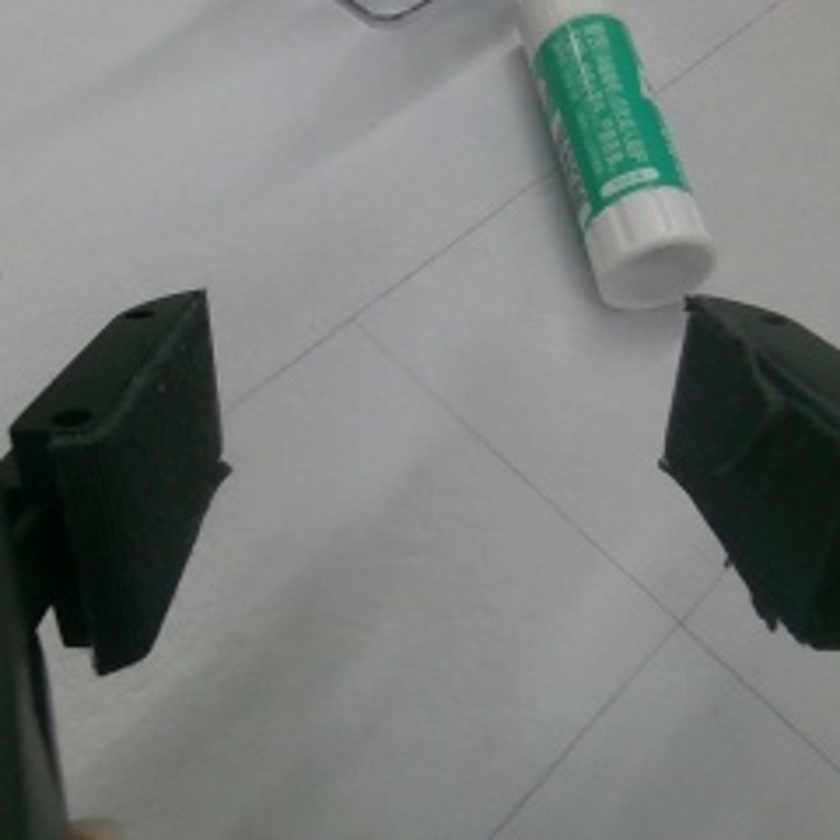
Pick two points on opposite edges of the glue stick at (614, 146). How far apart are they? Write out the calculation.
Physical span: about 2.4 cm
Edges: (557, 164), (665, 131)
Apparent span = sqrt((665 - 557)^2 + (164 - 131)^2) = 113 px
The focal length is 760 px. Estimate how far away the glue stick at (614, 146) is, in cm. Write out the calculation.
Distance from the camera = focal length * physical span / apparent span = 760 * 2.4 / 113 = 16.1 cm
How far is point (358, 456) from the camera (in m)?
0.157
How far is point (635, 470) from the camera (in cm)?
15.6
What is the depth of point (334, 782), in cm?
12.8
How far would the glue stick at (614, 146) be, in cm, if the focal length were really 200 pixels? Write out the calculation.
Distance from the camera = focal length * physical span / apparent span = 200 * 2.4 / 113 = 4.2 cm
